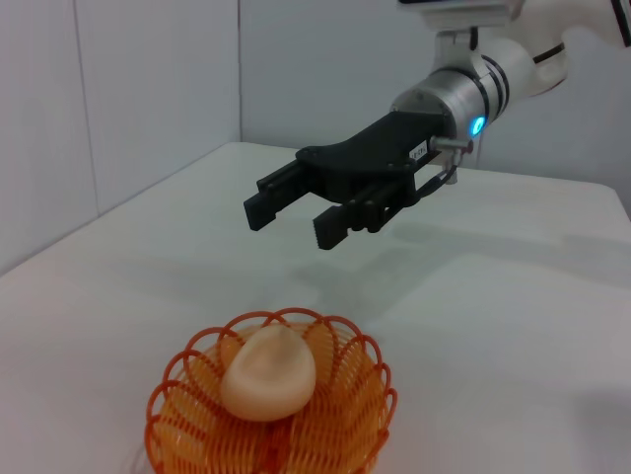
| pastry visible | 1 |
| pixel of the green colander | Can't see any green colander |
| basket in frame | 1 |
